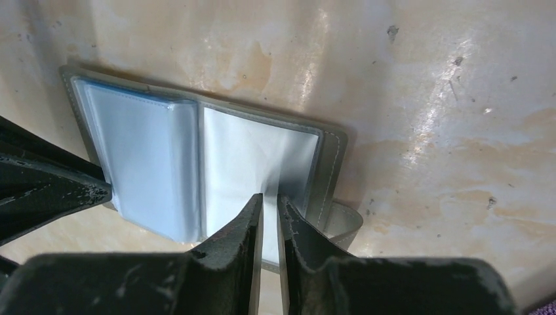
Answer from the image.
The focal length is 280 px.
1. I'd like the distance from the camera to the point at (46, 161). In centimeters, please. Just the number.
15
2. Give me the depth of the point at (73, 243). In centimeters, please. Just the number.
26
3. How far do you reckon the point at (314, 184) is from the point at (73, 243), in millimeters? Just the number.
246
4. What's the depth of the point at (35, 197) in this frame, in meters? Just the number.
0.15
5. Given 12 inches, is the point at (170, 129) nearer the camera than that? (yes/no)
Yes
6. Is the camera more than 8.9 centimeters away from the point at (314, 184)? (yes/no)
Yes
